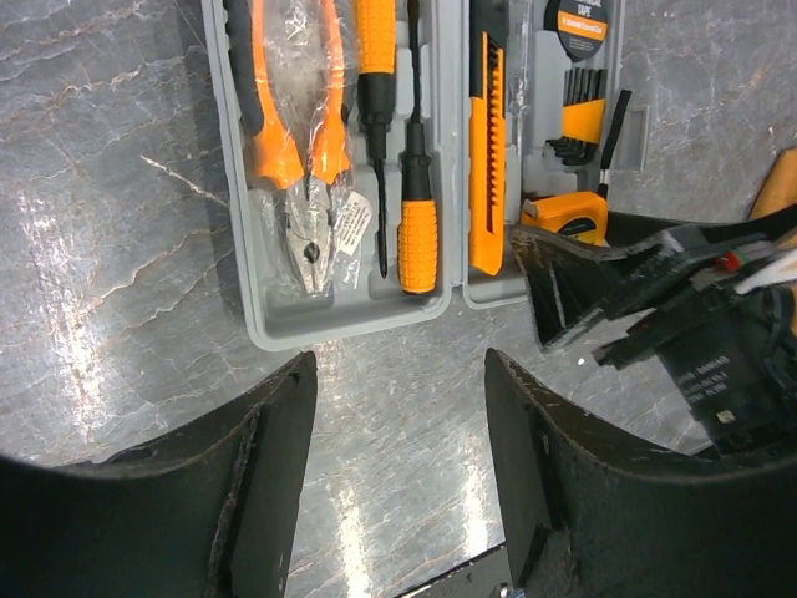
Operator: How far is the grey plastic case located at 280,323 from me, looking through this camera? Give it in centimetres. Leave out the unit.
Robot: 26.3
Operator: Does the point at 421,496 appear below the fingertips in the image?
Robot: yes
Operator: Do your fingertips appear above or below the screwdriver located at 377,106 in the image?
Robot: below
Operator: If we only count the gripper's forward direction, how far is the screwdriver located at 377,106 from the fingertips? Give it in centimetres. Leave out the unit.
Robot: 15.4
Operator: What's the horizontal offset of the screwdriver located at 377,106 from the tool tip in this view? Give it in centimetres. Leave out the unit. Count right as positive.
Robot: -1.2
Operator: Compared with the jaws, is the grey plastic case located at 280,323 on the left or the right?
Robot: left
